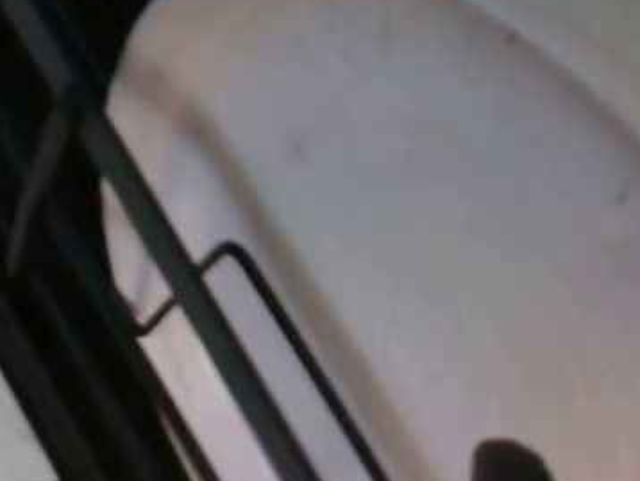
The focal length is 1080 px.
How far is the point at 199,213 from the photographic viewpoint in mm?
270

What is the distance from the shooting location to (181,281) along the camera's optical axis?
0.199 m

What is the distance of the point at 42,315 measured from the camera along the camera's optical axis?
30.1cm

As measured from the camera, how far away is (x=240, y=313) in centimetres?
27.6

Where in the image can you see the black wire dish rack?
(156, 226)

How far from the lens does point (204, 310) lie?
7.81 inches

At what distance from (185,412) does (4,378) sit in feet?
0.174

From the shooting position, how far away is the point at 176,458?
30.4cm

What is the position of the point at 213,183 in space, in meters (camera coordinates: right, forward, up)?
(-0.026, 0.264, 0.014)

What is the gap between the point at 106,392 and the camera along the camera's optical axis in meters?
0.297

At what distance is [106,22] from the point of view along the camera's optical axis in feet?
1.186

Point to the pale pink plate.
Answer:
[494,242]

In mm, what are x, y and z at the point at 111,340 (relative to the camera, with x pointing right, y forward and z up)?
(-58, 302, -28)
